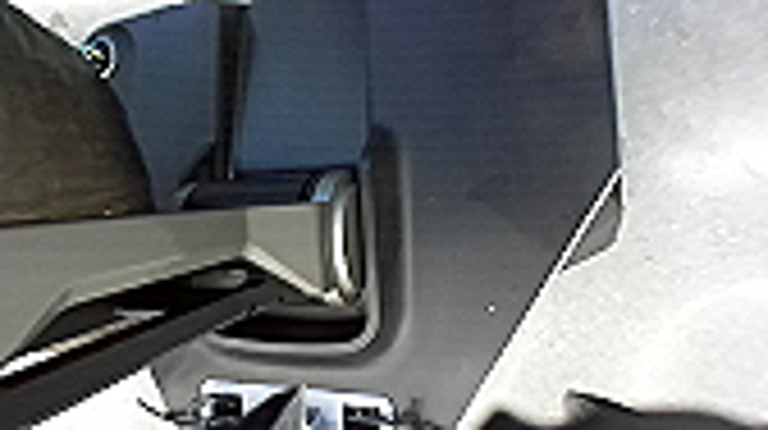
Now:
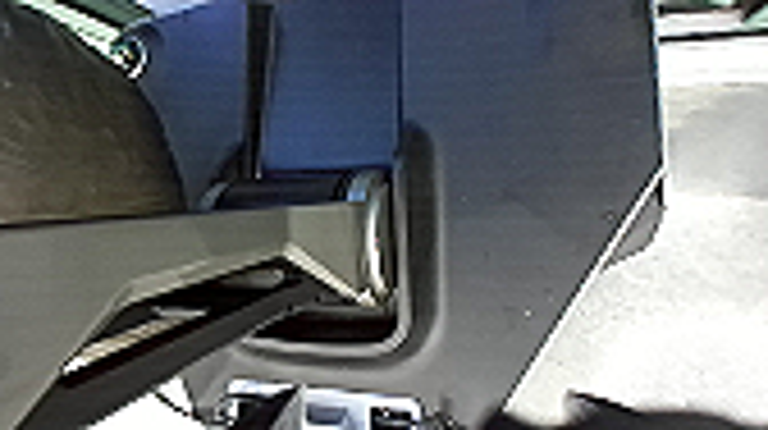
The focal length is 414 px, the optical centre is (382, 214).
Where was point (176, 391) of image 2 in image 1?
[147, 393]
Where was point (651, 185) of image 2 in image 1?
[609, 185]
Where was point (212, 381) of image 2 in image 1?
[185, 382]
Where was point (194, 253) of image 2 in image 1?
[149, 254]
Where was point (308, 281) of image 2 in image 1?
[271, 281]
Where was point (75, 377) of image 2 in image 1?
[21, 376]
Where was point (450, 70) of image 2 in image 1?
[417, 73]
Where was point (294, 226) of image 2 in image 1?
[254, 227]
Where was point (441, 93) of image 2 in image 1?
[408, 96]
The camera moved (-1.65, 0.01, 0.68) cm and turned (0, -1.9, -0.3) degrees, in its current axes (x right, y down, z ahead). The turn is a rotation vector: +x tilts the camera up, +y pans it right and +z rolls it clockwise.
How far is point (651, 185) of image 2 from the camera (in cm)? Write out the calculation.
Same point in image 1: (609, 185)
Lens distortion: small
Without the rotation = (609, 185) rotated by (0, 1.9, 0.3) degrees = (627, 186)
Shift in x = 627 − 651 = -24 px
Pixels from centre = 627 − 382 = 245 px
Depth = (focal length × move right − pixels from centre × move ahead) ÷ shift = (414 × (-1.65) − 245 × 0.68) ÷ (-24) = (-683.1 − 166.6) ÷ (-24) = -849.7 ÷ (-24) = 35.4 cm
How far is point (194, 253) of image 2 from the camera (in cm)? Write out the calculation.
Same point in image 1: (149, 254)
Lens distortion: small
Without the rotation = (149, 254) rotated by (0, 1.9, 0.3) degrees = (167, 252)
Shift in x = 167 − 194 = -27 px
Pixels from centre = 167 − 382 = -215 px
Depth = (focal length × move right − pixels from centre × move ahead) ÷ shift = (414 × (-1.65) − (-215) × 0.68) ÷ (-27) = (-683.1 − (-146.2)) ÷ (-27) = -536.9 ÷ (-27) = 19.9 cm
